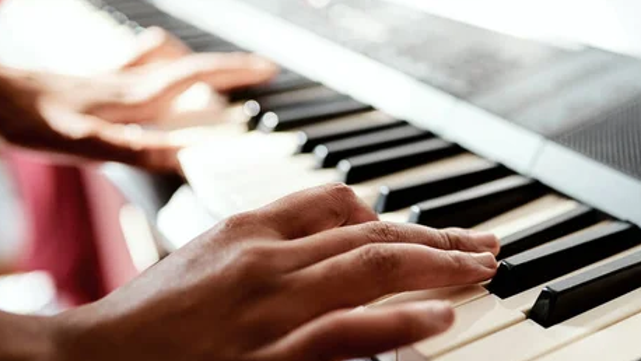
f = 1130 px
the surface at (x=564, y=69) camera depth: 0.579 meters
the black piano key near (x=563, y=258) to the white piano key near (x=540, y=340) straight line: 0.054 meters
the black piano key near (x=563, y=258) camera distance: 0.433 meters
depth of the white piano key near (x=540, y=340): 0.388 meters
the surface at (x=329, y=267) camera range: 0.390 meters
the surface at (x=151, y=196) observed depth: 0.576 meters
